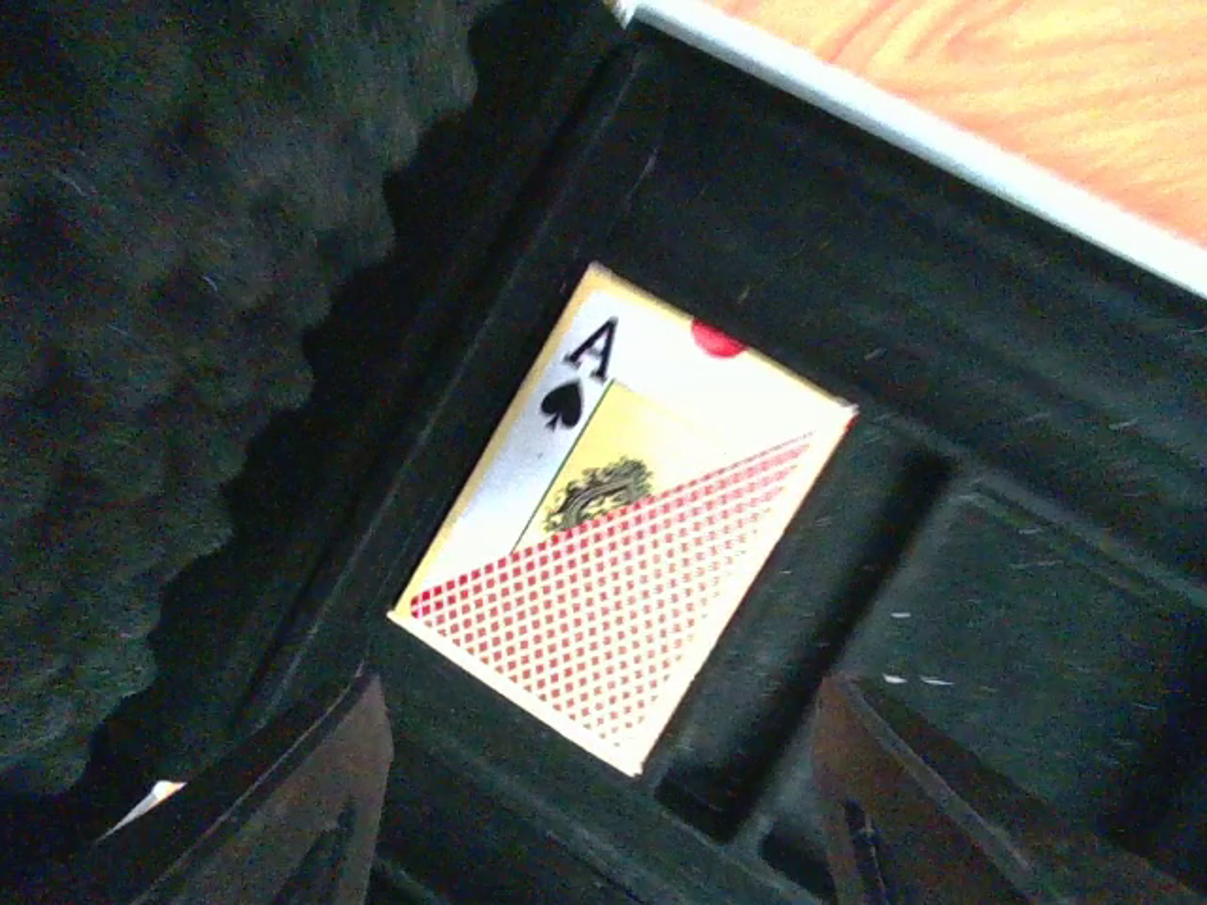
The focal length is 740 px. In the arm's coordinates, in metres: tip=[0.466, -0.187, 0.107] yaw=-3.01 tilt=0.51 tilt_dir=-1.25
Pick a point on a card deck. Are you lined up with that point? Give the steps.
Card deck: pixel (651, 460)
Where the gripper would land: (633, 639)
Gap right in the image ≈ 0.004 m
Gap up in the image ≈ 0.038 m
Image right, in the arm's axes = (cos(yaw), sin(yaw)) = (cos(-3.01), sin(-3.01)) = (-0.991, -0.131)
Image up, in the arm's axes = (-sin(yaw), cos(yaw)) = (0.131, -0.991)
Move = gap right × image right + gap up × image up = 0.004 × (-0.991, -0.131) + 0.038 × (0.131, -0.991) = (0.001, -0.038) m
Goal = tip + move = (0.466, -0.187) + (0.001, -0.038) = (0.467, -0.225) m
Length of the move = √(0.001² + (-0.038)²) = 0.038 m
Lined up (within 0.02 m)? 0.038 ≥ 0.02, so no
